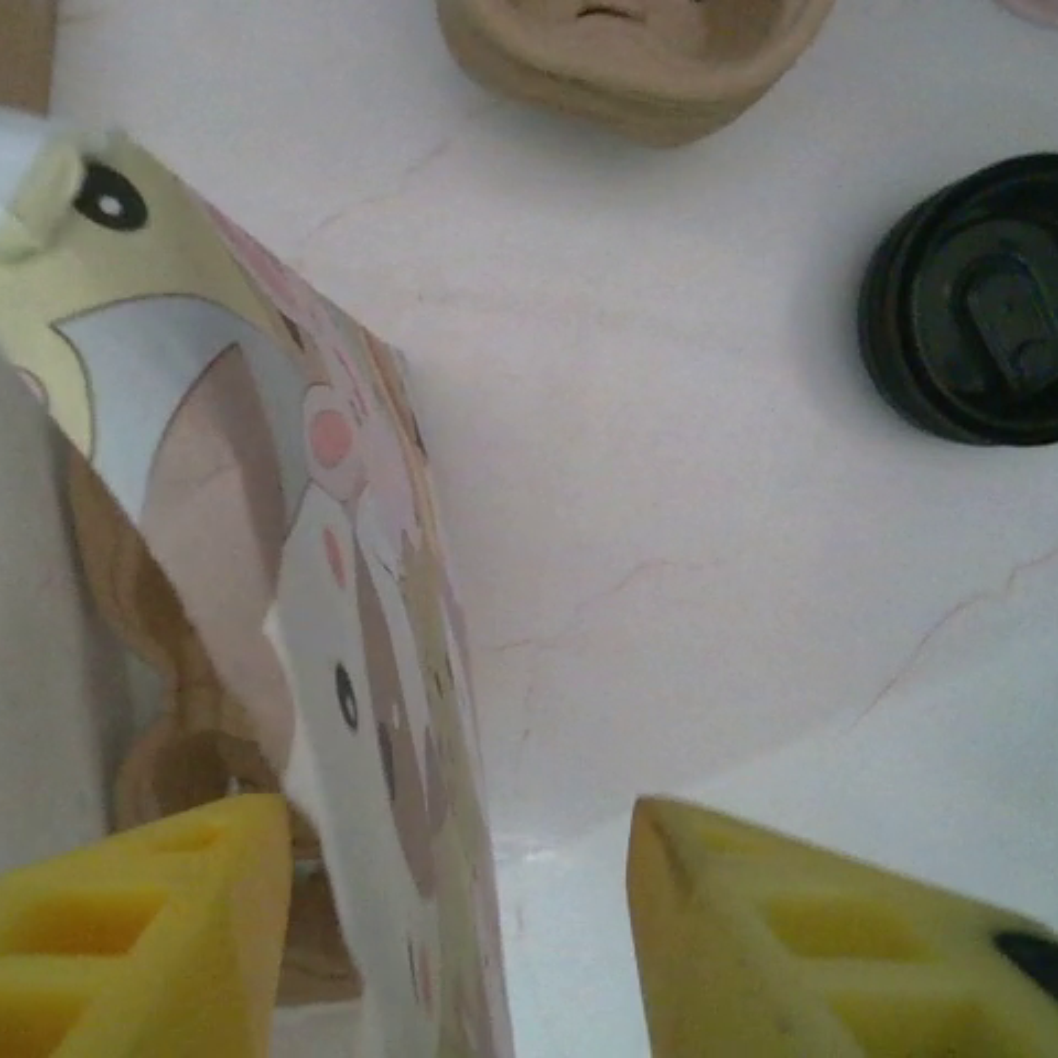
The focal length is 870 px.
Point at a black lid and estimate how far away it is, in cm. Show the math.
Position in the image: (1010, 298)
Opposite edges: (1010, 162), (1010, 441)
Span in pixels = 441 − 162 = 279 px
Actual span ≈ 8.6 cm
Distance = focal length × actual span ÷ span in pixels = 870 × 8.6 ÷ 279 = 26.8 cm
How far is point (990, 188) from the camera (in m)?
0.26
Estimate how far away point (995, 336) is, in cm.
28.7
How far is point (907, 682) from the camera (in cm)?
32.7
